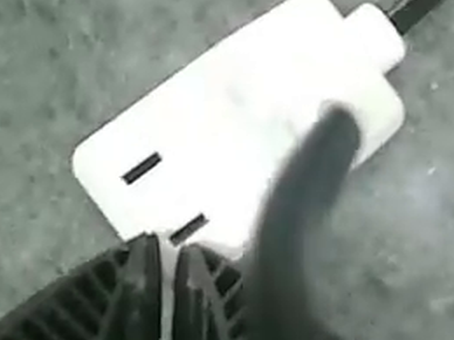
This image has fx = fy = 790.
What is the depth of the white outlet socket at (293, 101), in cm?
15.2
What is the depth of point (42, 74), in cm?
14.8
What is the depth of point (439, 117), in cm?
15.7
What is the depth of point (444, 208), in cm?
15.5
